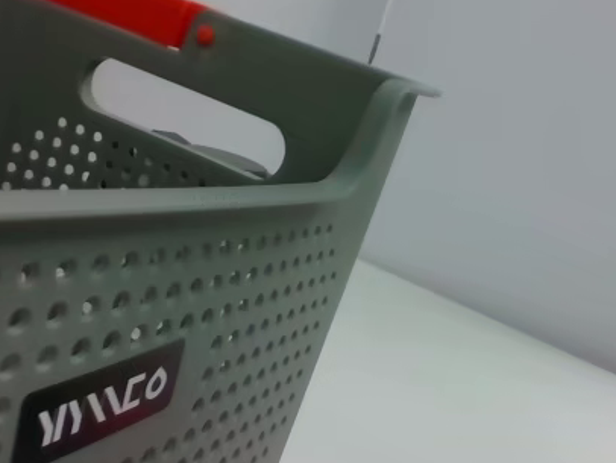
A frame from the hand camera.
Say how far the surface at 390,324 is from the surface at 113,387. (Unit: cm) Around 52 cm
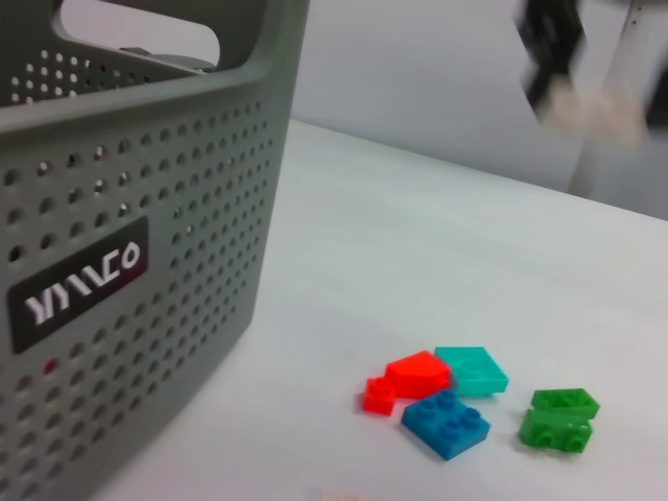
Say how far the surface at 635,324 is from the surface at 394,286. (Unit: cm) Around 18 cm
